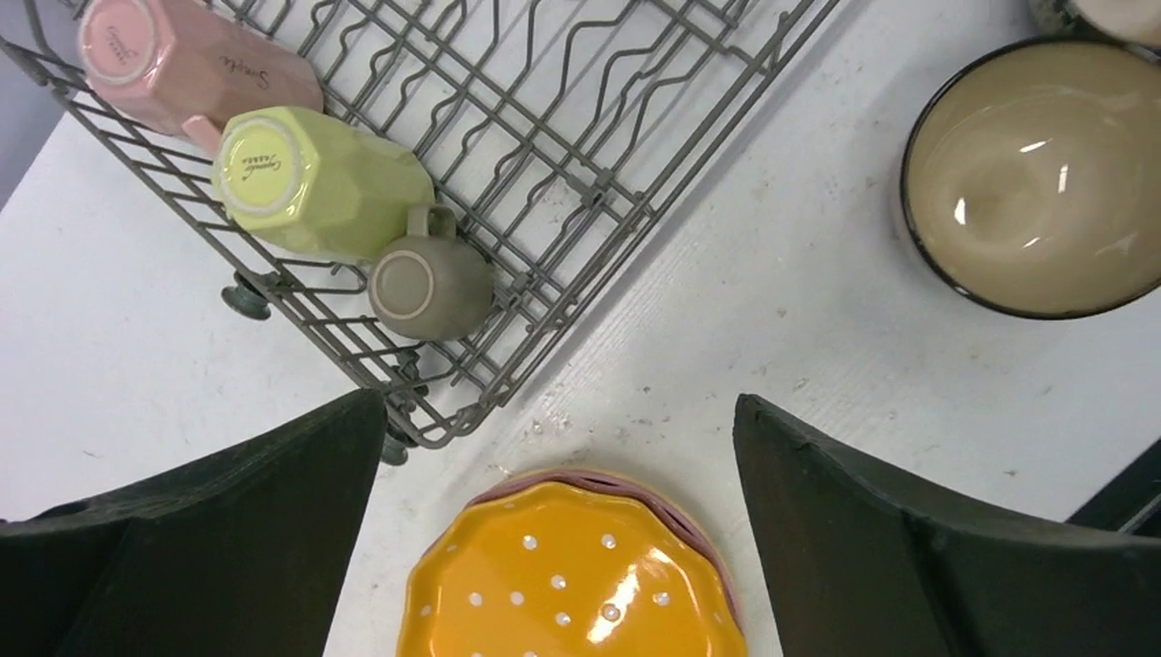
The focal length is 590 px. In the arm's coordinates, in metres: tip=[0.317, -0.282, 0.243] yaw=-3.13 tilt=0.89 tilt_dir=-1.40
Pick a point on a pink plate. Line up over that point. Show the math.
Pink plate: at (672, 512)
Where the gripper would land: (641, 360)
Offset right in the picture ~ 0.022 m
Offset up in the picture ~ -0.085 m
Picture right, in the arm's axes = (cos(yaw), sin(yaw)) = (cos(-3.13), sin(-3.13)) = (-1.000, -0.012)
Picture up, in the arm's axes = (-sin(yaw), cos(yaw)) = (0.012, -1.000)
Move = offset right * picture right + offset up * picture up = 0.022 * (-1.000, -0.012) + (-0.085) * (0.012, -1.000) = (-0.023, 0.085) m
Target = tip + move = (0.317, -0.282) + (-0.023, 0.085) = (0.294, -0.197) m
Distance to move = sqrt((-0.023)**2 + 0.085**2) = 0.088 m
Lined up before the move (within 0.02 m)? 0.088 >= 0.02, so no
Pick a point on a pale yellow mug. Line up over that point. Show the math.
Pale yellow mug: at (322, 178)
Where the gripper would land: (641, 360)
Offset right in the picture ~ -0.150 m
Offset up in the picture ~ 0.094 m
Picture right, in the arm's axes = (cos(yaw), sin(yaw)) = (cos(-3.13), sin(-3.13)) = (-1.000, -0.012)
Picture up, in the arm's axes = (-sin(yaw), cos(yaw)) = (0.012, -1.000)
Move = offset right * picture right + offset up * picture up = -0.150 * (-1.000, -0.012) + 0.094 * (0.012, -1.000) = (0.151, -0.092) m
Target = tip + move = (0.317, -0.282) + (0.151, -0.092) = (0.468, -0.374) m
Distance to move = sqrt(0.151**2 + (-0.092)**2) = 0.177 m
Lined up before the move (within 0.02 m)? 0.177 >= 0.02, so no
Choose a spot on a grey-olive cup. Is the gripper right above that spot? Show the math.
Grey-olive cup: at (427, 285)
Where the gripper would land: (641, 360)
Offset right in the picture ~ -0.115 m
Offset up in the picture ~ 0.043 m
Picture right, in the arm's axes = (cos(yaw), sin(yaw)) = (cos(-3.13), sin(-3.13)) = (-1.000, -0.012)
Picture up, in the arm's axes = (-sin(yaw), cos(yaw)) = (0.012, -1.000)
Move = offset right * picture right + offset up * picture up = -0.115 * (-1.000, -0.012) + 0.043 * (0.012, -1.000) = (0.116, -0.042) m
Target = tip + move = (0.317, -0.282) + (0.116, -0.042) = (0.433, -0.324) m
Distance to move = sqrt(0.116**2 + (-0.042)**2) = 0.123 m
Lined up (within 0.02 m)? 0.123 >= 0.02, so no
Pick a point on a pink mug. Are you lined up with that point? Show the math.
Pink mug: at (178, 69)
Where the gripper would land: (641, 360)
Offset right in the picture ~ -0.235 m
Offset up in the picture ~ 0.156 m
Picture right, in the arm's axes = (cos(yaw), sin(yaw)) = (cos(-3.13), sin(-3.13)) = (-1.000, -0.012)
Picture up, in the arm's axes = (-sin(yaw), cos(yaw)) = (0.012, -1.000)
Move = offset right * picture right + offset up * picture up = -0.235 * (-1.000, -0.012) + 0.156 * (0.012, -1.000) = (0.237, -0.153) m
Target = tip + move = (0.317, -0.282) + (0.237, -0.153) = (0.554, -0.435) m
Distance to move = sqrt(0.237**2 + (-0.153)**2) = 0.282 m
Lined up (within 0.02 m)? 0.282 >= 0.02, so no
